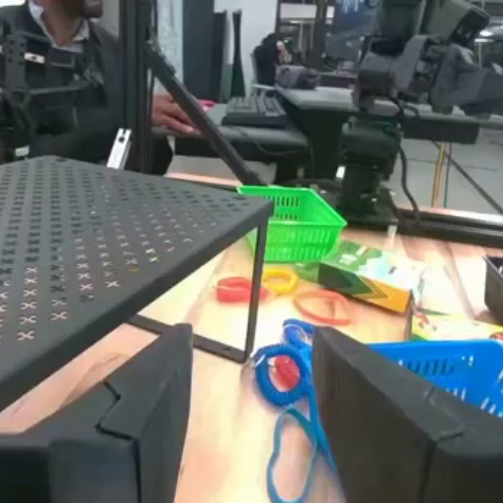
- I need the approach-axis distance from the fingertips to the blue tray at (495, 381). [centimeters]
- Roughly 18.1 centimeters ahead of the tips.
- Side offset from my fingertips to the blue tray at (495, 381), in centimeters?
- Approximately 18.5 centimeters to the right.
